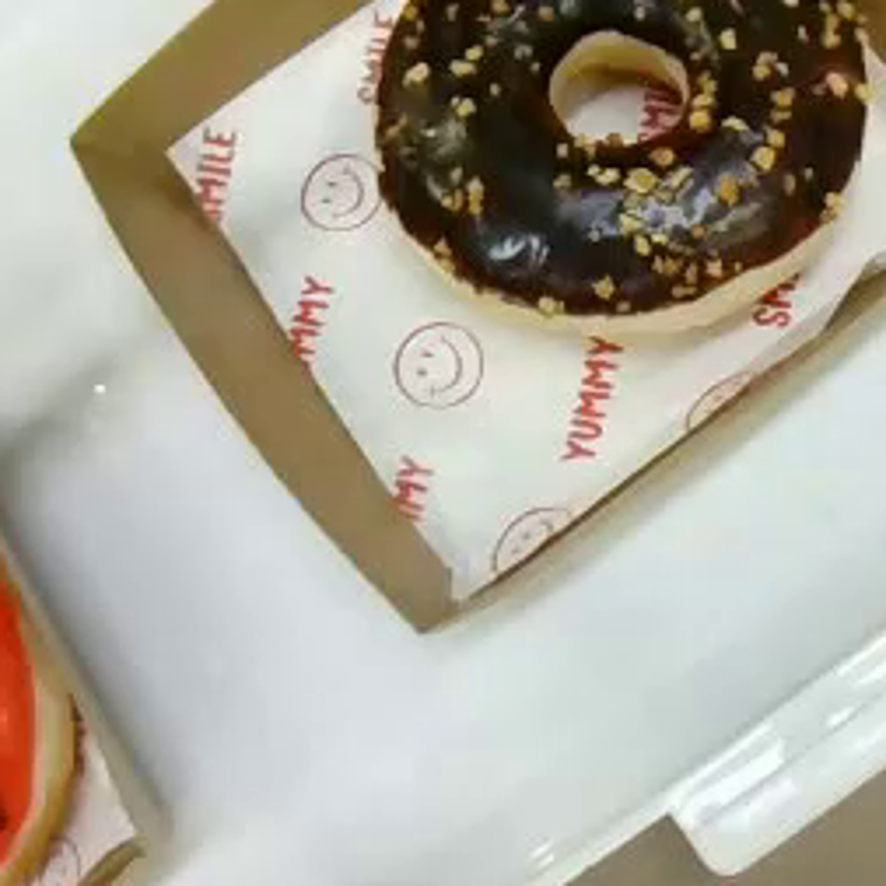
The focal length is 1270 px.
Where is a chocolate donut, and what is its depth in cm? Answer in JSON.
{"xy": [660, 232], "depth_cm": 21.2}
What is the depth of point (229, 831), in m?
0.248
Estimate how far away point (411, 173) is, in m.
0.226
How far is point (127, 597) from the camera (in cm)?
26.1
